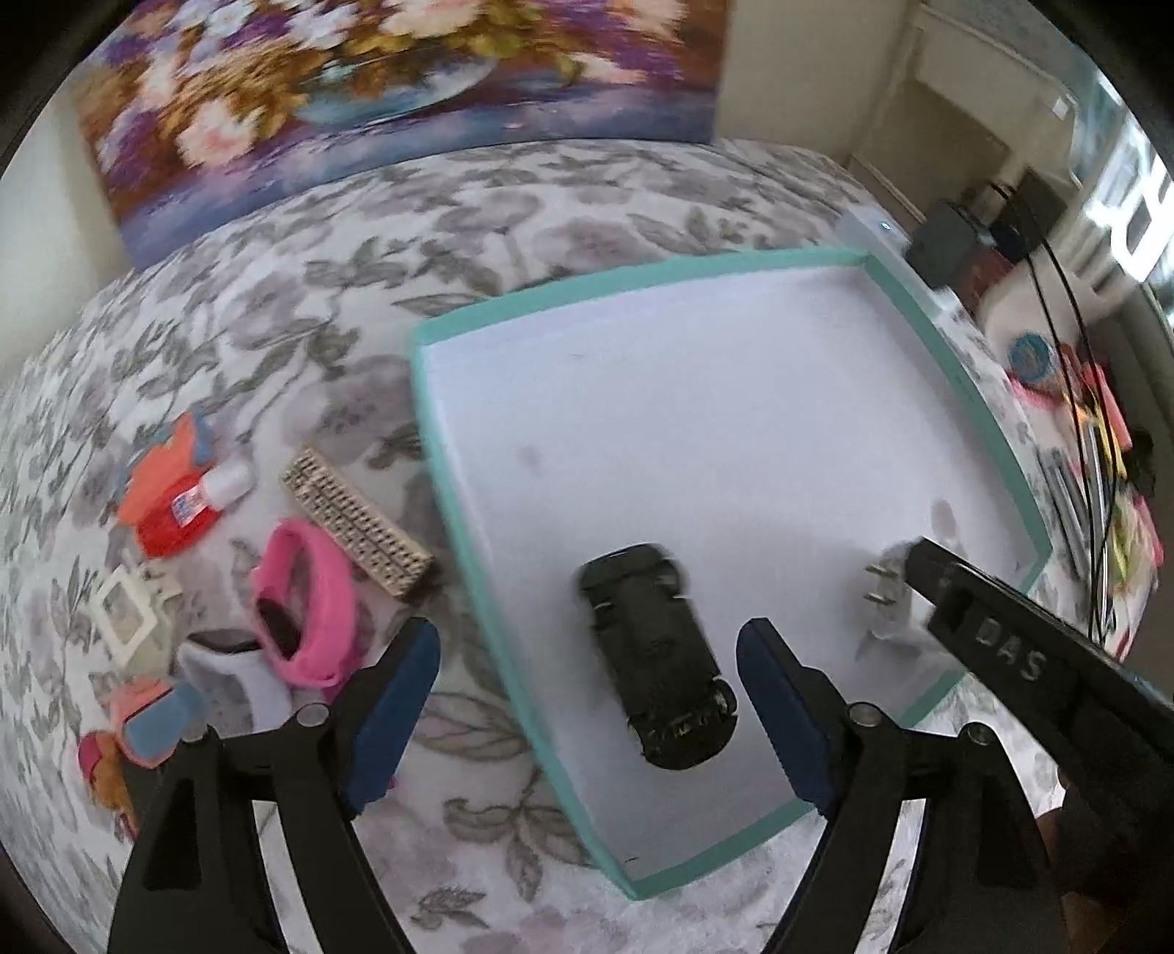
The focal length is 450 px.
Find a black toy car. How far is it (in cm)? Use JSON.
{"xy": [679, 700], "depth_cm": 12.6}
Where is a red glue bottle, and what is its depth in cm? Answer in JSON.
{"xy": [197, 501], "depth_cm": 15.0}
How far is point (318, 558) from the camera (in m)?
0.131
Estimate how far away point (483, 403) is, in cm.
19.0
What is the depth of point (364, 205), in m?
0.250
